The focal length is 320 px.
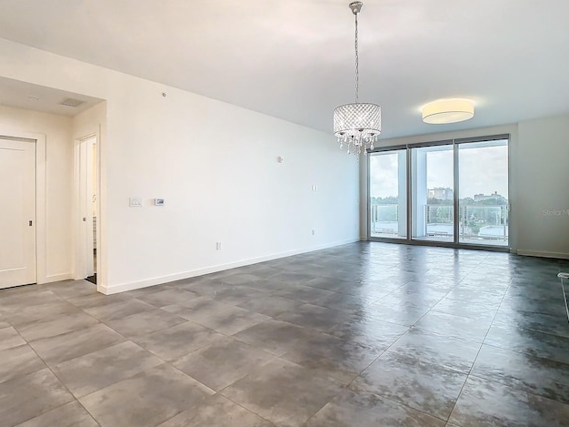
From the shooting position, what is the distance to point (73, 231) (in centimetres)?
486

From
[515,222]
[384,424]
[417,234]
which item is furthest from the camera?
[417,234]

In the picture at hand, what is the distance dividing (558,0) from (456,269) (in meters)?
3.93

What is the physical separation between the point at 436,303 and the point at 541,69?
3.29m

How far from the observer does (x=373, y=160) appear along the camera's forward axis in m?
9.23

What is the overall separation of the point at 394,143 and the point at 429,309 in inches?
241

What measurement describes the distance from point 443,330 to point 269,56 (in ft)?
11.0

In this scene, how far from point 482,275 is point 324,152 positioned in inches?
171

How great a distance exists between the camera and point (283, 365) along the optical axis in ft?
7.46

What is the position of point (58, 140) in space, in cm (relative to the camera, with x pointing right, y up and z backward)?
(-339, 109, -479)

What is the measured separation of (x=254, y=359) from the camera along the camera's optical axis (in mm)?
2370

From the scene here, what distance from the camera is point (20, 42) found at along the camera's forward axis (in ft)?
10.8

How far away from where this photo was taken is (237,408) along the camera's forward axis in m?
1.80

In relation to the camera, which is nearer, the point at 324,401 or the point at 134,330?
the point at 324,401

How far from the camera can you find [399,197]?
889cm

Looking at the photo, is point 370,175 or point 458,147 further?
point 370,175

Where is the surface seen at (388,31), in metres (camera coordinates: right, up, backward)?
(1.02, 1.77, -3.09)

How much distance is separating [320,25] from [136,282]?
378 centimetres

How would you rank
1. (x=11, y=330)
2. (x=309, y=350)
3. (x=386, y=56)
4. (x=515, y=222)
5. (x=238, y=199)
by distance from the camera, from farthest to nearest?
(x=515, y=222) → (x=238, y=199) → (x=386, y=56) → (x=11, y=330) → (x=309, y=350)

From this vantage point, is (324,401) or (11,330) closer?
(324,401)

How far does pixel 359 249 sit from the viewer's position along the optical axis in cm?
768

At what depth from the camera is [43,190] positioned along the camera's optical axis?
4.67m

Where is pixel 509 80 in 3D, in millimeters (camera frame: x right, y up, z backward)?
(3146, 1857, -4422)
